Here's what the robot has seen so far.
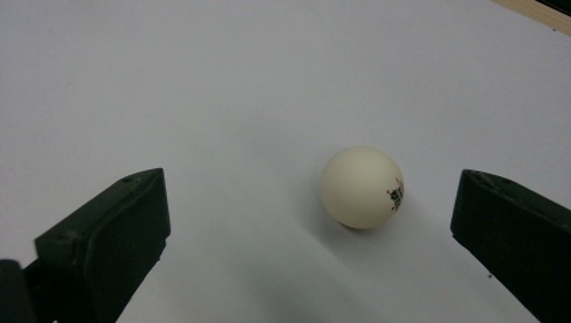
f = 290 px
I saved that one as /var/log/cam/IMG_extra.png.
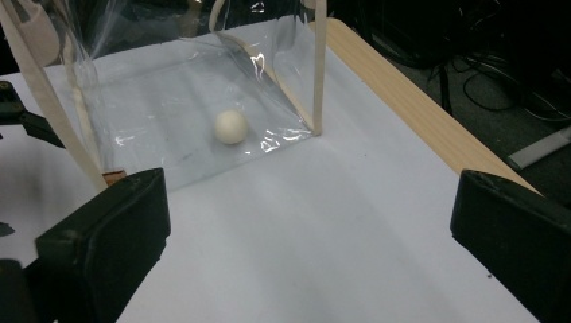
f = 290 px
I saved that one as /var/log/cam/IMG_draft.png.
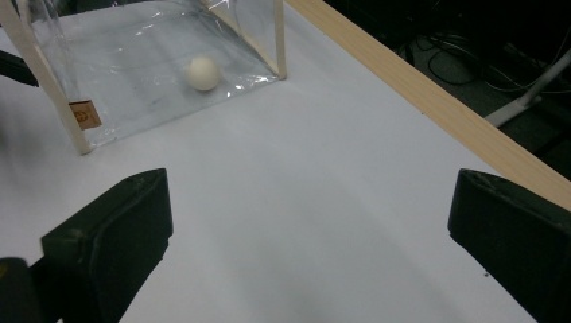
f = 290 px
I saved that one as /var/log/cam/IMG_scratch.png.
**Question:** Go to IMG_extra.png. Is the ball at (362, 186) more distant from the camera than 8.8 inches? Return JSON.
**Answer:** {"estimate": false}

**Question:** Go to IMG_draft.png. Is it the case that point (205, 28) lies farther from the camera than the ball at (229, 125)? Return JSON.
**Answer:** {"estimate": true}

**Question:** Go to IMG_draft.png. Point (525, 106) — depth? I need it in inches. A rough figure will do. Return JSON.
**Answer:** {"estimate_in": 55}

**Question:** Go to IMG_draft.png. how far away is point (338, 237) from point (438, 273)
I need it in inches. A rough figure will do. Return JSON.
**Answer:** {"estimate_in": 4}

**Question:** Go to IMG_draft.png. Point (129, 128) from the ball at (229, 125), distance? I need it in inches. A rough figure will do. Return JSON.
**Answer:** {"estimate_in": 5}

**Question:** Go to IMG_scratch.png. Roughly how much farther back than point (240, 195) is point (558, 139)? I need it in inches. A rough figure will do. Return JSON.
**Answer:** {"estimate_in": 25}

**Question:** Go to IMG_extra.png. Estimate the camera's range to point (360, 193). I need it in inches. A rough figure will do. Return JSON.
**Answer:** {"estimate_in": 5}

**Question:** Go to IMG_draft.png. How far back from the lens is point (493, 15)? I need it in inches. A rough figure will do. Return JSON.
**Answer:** {"estimate_in": 59}

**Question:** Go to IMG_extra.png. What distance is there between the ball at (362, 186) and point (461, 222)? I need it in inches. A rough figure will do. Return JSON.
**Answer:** {"estimate_in": 2}

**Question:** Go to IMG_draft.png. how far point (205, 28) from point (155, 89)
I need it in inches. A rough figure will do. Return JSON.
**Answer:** {"estimate_in": 5}

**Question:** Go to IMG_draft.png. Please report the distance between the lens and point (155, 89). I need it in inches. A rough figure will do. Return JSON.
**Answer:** {"estimate_in": 16}

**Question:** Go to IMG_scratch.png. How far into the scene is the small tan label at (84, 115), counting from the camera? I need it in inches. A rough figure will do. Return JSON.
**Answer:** {"estimate_in": 10}

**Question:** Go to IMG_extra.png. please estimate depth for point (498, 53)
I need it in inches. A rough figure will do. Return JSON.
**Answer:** {"estimate_in": 9}

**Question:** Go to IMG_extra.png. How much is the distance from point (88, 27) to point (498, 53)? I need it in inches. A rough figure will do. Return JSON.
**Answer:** {"estimate_in": 12}

